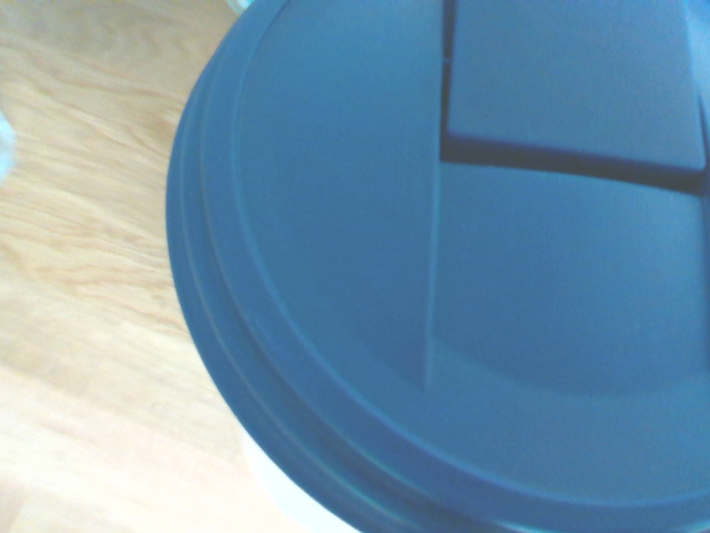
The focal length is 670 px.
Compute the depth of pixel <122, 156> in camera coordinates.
I'd estimate 42.7 centimeters.
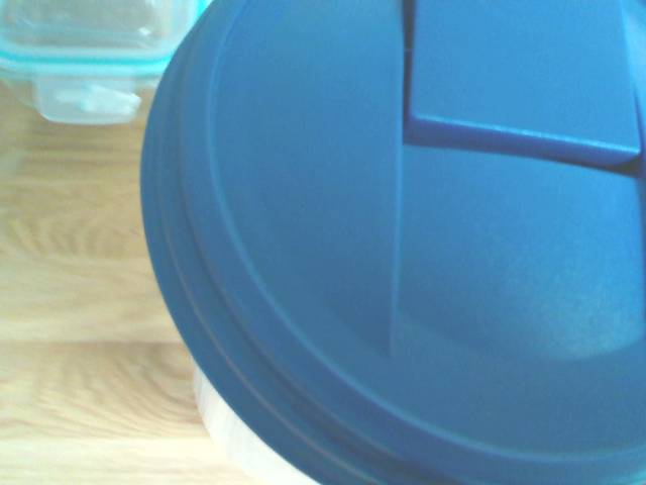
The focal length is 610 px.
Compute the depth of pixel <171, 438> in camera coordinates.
I'd estimate 31.9 centimeters.
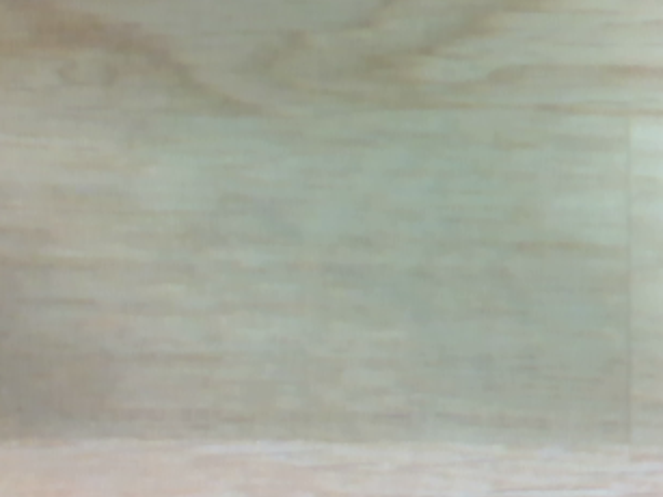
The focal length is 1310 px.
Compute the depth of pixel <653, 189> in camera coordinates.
I'd estimate 20.1 centimeters.
